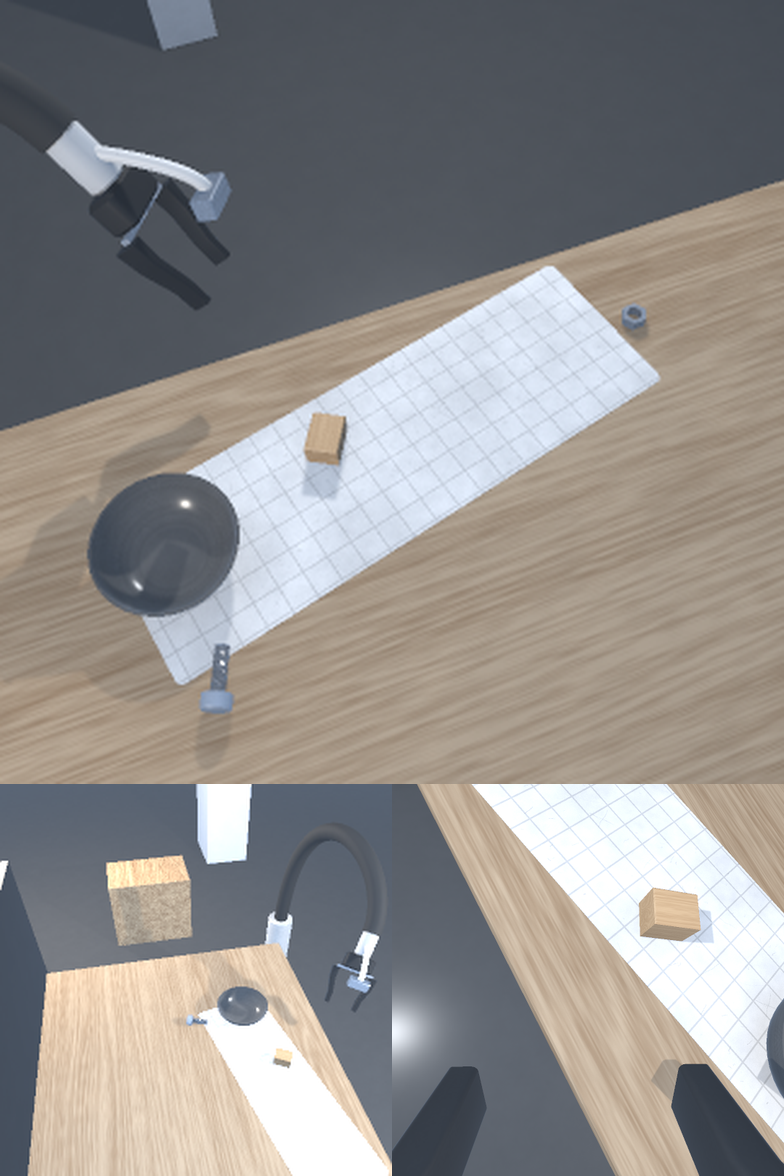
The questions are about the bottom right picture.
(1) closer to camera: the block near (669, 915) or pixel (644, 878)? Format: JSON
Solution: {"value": "block near (669, 915)"}
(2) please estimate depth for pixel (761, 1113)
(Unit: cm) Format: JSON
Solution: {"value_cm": 24.6}
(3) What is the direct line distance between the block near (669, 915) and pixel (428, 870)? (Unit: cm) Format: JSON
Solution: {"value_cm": 89.0}
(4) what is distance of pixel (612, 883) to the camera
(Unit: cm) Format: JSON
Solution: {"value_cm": 25.9}
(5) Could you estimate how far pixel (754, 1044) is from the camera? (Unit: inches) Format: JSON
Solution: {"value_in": 10.3}
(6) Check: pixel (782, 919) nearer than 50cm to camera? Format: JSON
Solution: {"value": true}
